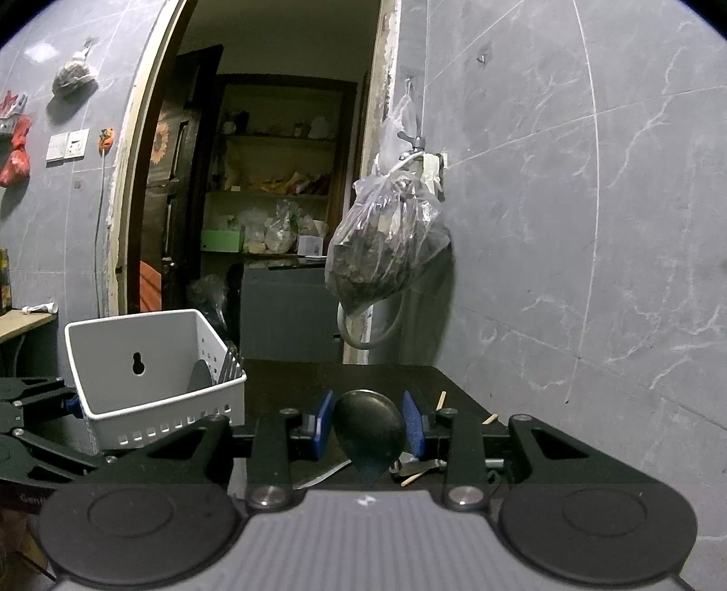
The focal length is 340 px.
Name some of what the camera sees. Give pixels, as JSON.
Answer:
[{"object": "dark spoon", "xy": [369, 425]}]

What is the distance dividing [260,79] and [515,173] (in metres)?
2.041

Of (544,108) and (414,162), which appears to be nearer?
(544,108)

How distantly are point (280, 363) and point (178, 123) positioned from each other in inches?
59.07

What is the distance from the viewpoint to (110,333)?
7.55 inches

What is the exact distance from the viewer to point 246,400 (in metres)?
0.466

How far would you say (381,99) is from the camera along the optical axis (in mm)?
813

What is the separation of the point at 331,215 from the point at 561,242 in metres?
1.803

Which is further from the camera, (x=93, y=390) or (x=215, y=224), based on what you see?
(x=215, y=224)

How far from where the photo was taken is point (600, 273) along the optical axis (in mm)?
310

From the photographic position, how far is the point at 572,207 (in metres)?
0.349

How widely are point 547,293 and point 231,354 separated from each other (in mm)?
380

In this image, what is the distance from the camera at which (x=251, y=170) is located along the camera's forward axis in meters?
1.884

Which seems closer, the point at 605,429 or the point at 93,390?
the point at 93,390

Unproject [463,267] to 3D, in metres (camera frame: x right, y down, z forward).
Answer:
(0.181, -0.097, 0.627)

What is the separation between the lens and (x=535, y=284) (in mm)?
426

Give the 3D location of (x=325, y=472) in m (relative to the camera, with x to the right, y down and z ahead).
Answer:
(-0.046, 0.164, 0.329)

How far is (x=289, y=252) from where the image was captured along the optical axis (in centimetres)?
204.5
